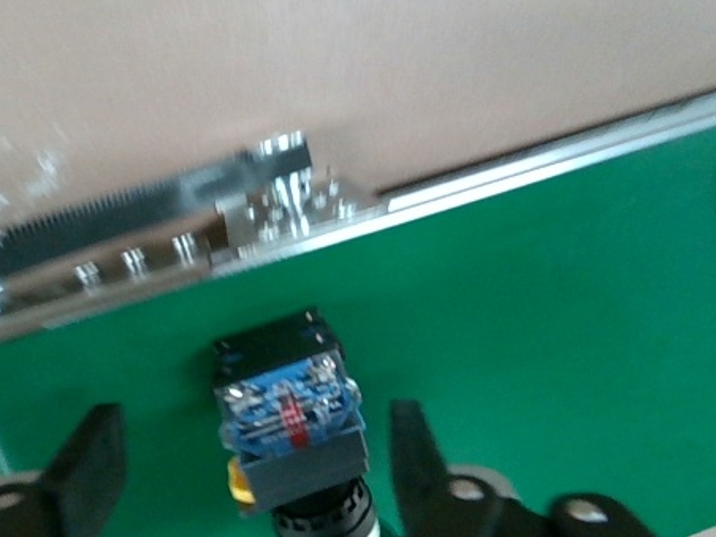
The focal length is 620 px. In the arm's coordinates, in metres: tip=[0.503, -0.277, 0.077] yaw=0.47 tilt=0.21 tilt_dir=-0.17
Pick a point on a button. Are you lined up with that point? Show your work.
Button: at (293, 418)
Where the gripper would land: (257, 427)
Offset right in the image ≈ 0.009 m
Offset up in the image ≈ 0.004 m
Image right, in the arm's axes = (cos(yaw), sin(yaw)) = (cos(0.47), sin(0.47)) = (0.892, 0.453)
Image up, in the arm's axes = (-sin(yaw), cos(yaw)) = (-0.453, 0.892)
Move = offset right × image right + offset up × image up = 0.009 × (0.892, 0.453) + 0.004 × (-0.453, 0.892) = (0.006, 0.008) m
Goal = tip + move = (0.503, -0.277) + (0.006, 0.008) = (0.509, -0.269) m
Distance to move = √(0.006² + 0.008²) = 0.010 m
Lined up (within 0.02 m)? 0.010 < 0.02, so yes
